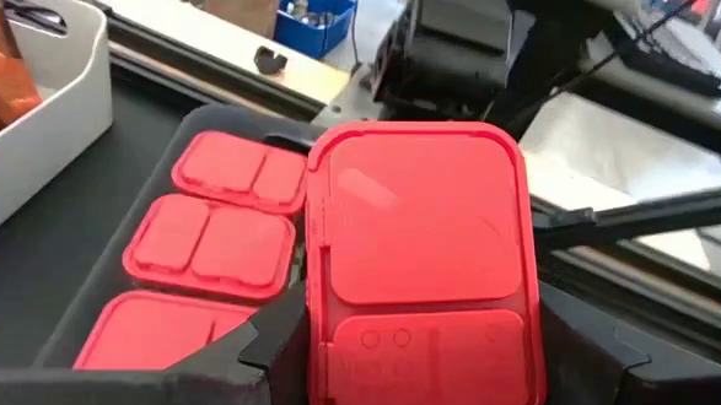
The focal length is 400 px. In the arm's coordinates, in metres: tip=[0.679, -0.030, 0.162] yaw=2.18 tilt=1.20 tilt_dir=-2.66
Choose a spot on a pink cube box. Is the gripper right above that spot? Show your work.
Pink cube box: pixel (413, 276)
Spot straight below the gripper: (417, 294)
Error right in the picture: about -0.013 m
Error up in the picture: about -0.018 m (as if seen from straight overhead; perspective puts the point's pixel above the landing spot)
Picture right, in the arm's axes = (cos(yaw), sin(yaw)) = (cos(2.18), sin(2.18)) = (-0.572, 0.820)
Picture up, in the arm's axes = (-sin(yaw), cos(yaw)) = (-0.820, -0.572)
Move = error right * picture right + error up * picture up = -0.013 * (-0.572, 0.820) + (-0.018) * (-0.820, -0.572) = (0.022, 0.000) m
New position = tip + move = (0.679, -0.030) + (0.022, 0.000) = (0.701, -0.030) m
Distance to move = sqrt(0.022^2 + 0.000^2) = 0.022 m
Lined up (within 0.02 m)? 0.022 >= 0.02, so no
